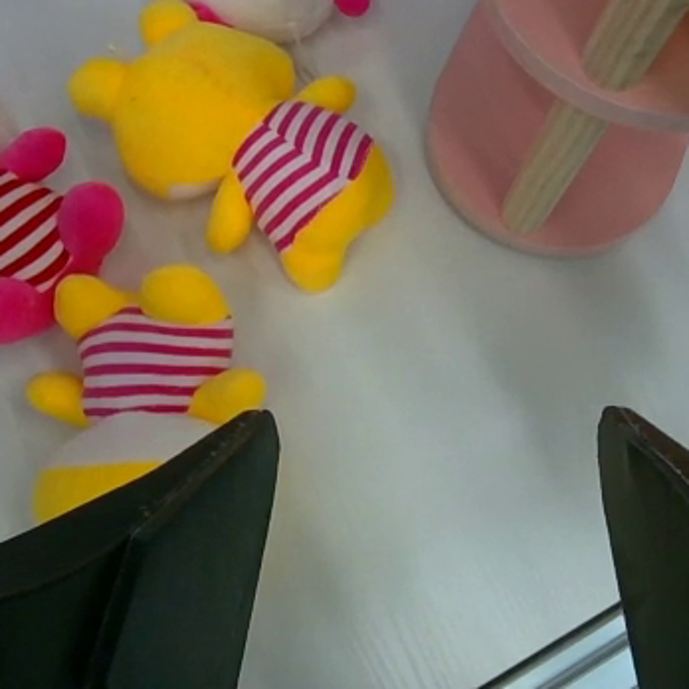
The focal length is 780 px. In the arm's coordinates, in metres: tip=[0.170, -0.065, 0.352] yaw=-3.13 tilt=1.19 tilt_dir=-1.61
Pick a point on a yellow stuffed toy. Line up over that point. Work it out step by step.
Yellow stuffed toy: pixel (206, 111)
Where the gripper would land: (376, 536)
Error right in the image ≈ -0.106 m
Error up in the image ≈ 0.232 m
Image right, in the arm's axes = (cos(yaw), sin(yaw)) = (cos(-3.13), sin(-3.13)) = (-1.000, -0.012)
Image up, in the arm's axes = (-sin(yaw), cos(yaw)) = (0.012, -1.000)
Move = error right × image right + error up × image up = -0.106 × (-1.000, -0.012) + 0.232 × (0.012, -1.000) = (0.109, -0.231) m
Goal = tip + move = (0.170, -0.065) + (0.109, -0.231) = (0.279, -0.296) m
Distance to move = √(0.109² + (-0.231)²) = 0.255 m
Lined up before moving (within 0.02 m)? 0.255 ≥ 0.02, so no
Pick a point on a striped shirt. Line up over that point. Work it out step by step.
Striped shirt: pixel (307, 151)
Where the gripper would land: (376, 536)
Error right in the image ≈ -0.047 m
Error up in the image ≈ 0.210 m
Image right, in the arm's axes = (cos(yaw), sin(yaw)) = (cos(-3.13), sin(-3.13)) = (-1.000, -0.012)
Image up, in the arm's axes = (-sin(yaw), cos(yaw)) = (0.012, -1.000)
Move = error right × image right + error up × image up = -0.047 × (-1.000, -0.012) + 0.210 × (0.012, -1.000) = (0.050, -0.209) m
Goal = tip + move = (0.170, -0.065) + (0.050, -0.209) = (0.220, -0.274) m
Distance to move = √(0.050² + (-0.209)²) = 0.215 m
Lined up before moving (within 0.02 m)? 0.215 ≥ 0.02, so no
